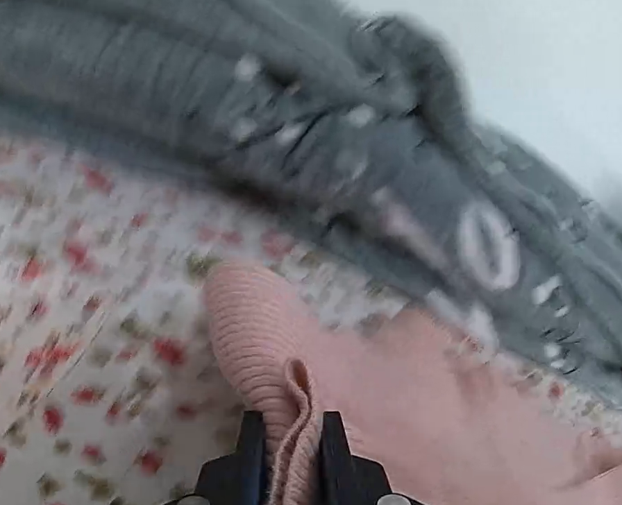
Q: Which sits closer to the camera, pixel <148, 251> or pixel <509, 222>, in this frame? Reply in plain English.
A: It's pixel <148, 251>.
Q: Let me know the depth of pixel <57, 67>. Reply in plain English.
A: Somewhere near 27.1 cm.
Q: From this vantage point, how far off is pixel <323, 9>? Reply in plain English.
A: About 37.5 cm.
Q: is pixel <605, 447> further away than 80 cm from cam
A: Nope
Q: Measure pixel <605, 447> to pixel <509, 222>, straight line. Reply in plain English.
A: Estimated: 27.1 cm.
Q: Which has the larger depth value, pixel <275, 249> or pixel <53, 390>? Reply in plain English.
A: That's pixel <275, 249>.
Q: what is distance between pixel <323, 9> and pixel <57, 67>
Reply in plain English.
A: Somewhere around 24.9 cm.
